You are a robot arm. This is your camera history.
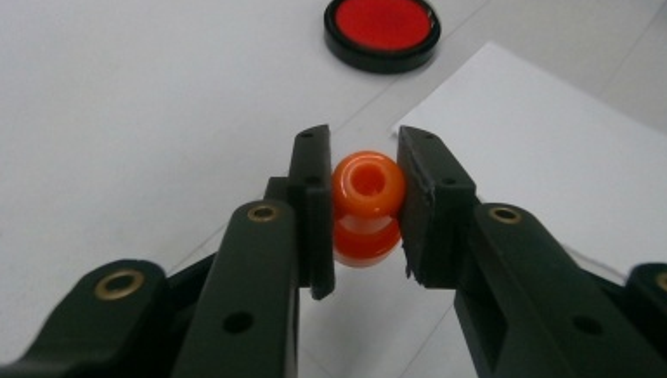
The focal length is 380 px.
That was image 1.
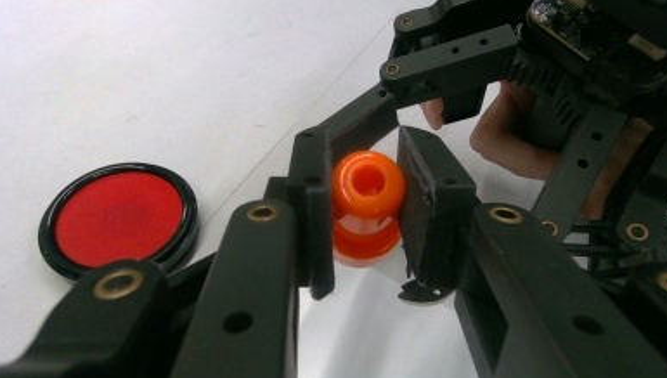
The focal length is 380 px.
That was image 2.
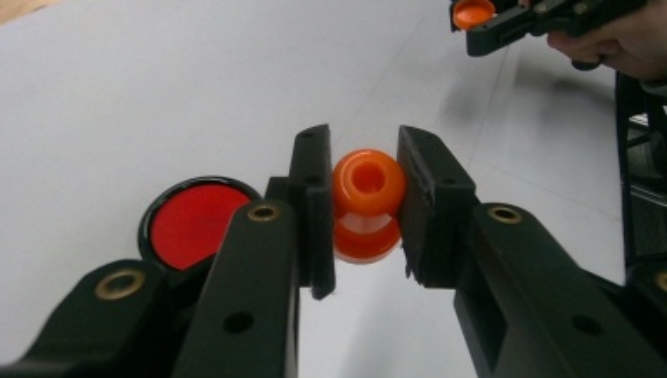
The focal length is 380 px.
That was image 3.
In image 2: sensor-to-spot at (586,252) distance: 4 inches.
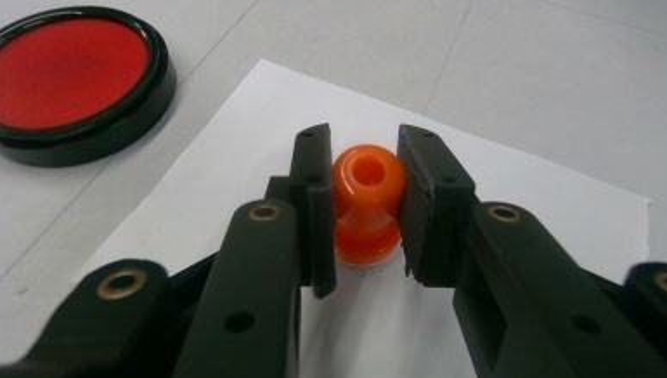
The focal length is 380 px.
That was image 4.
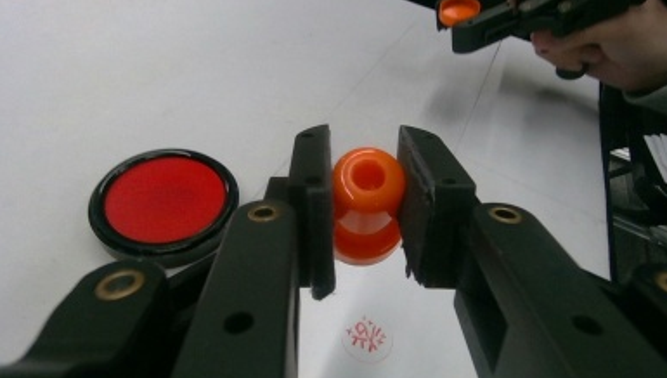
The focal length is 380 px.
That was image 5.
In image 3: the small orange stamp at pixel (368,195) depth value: 4 inches.
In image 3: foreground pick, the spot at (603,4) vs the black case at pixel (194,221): The black case at pixel (194,221).
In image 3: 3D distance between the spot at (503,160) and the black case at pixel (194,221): 9 inches.
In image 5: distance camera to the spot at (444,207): 3 inches.
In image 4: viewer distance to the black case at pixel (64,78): 5 inches.
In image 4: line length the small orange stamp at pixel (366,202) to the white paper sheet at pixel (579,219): 3 inches.
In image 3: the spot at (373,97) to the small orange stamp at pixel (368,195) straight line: 9 inches.
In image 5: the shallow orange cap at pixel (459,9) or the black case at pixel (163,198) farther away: The shallow orange cap.
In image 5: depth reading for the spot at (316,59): 13 inches.
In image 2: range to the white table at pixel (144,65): 11 inches.
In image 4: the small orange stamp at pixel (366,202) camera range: 4 inches.
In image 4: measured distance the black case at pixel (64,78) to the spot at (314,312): 5 inches.
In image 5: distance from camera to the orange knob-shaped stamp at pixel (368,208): 4 inches.
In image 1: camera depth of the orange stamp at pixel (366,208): 4 inches.
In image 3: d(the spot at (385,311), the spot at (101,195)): 7 inches.
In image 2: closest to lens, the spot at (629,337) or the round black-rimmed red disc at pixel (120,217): The spot at (629,337).
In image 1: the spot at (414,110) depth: 8 inches.
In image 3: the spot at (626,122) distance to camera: 13 inches.
